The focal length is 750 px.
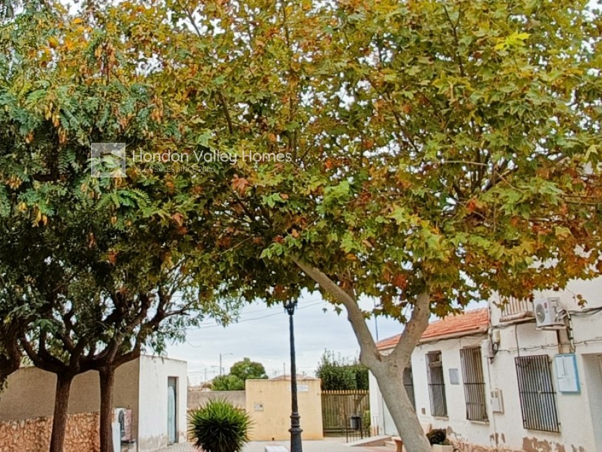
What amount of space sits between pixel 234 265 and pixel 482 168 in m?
3.23

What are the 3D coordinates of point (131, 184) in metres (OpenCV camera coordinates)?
(-1.99, -0.49, 8.60)

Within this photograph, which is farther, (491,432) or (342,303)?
(491,432)

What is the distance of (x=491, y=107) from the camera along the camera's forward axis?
756cm

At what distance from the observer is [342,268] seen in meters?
9.07

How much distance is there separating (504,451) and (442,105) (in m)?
12.1

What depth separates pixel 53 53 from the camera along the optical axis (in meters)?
8.09

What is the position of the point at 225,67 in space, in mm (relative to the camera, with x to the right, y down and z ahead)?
(-877, -1850, 8546)

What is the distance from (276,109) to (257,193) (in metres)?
1.03

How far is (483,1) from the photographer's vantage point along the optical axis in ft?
25.0

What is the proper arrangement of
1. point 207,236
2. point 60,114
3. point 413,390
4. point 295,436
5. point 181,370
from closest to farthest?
point 60,114, point 207,236, point 295,436, point 413,390, point 181,370

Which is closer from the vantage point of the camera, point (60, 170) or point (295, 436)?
point (60, 170)

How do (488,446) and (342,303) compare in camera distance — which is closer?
(342,303)

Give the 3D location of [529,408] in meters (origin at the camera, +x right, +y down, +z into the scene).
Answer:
(4.71, 3.79, 17.04)

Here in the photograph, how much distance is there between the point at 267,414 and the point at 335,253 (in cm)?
2206

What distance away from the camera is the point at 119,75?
324 inches

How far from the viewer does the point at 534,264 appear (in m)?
12.4

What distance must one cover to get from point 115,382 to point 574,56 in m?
19.4

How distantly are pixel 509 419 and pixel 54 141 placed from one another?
1326cm

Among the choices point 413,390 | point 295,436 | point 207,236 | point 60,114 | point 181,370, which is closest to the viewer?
point 60,114

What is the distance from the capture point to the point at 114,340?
679 inches

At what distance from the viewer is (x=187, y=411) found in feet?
109

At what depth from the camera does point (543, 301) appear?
1528 centimetres
